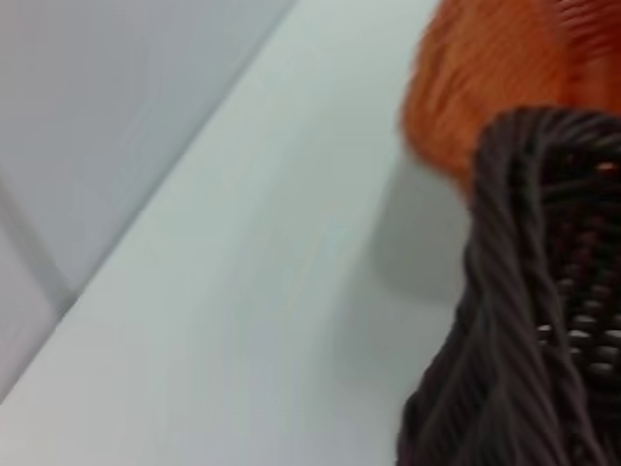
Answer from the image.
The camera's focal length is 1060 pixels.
Need depth of point (x=40, y=141) from the camera. Use cm. Format: JSON
Answer: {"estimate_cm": 50}
So is point (x=193, y=324) further from the camera than 100 cm, would you say? Format: JSON
Answer: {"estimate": false}
Estimate the distance between the camera and point (x=26, y=32). Use cm. Format: JSON
Answer: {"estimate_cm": 47}
From the camera, how far is point (x=373, y=204), in cm? Format: JSON
Answer: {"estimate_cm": 53}
Report the point-to-point distance between point (x=176, y=456) and point (x=373, y=204). Use cm. Format: JSON
Answer: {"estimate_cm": 16}
Point (x=397, y=320) vs point (x=235, y=186): is the first one farther from the camera? Format: JSON
Answer: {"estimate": false}
the depth at point (x=176, y=456), in cm? Format: JSON
Answer: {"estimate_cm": 46}
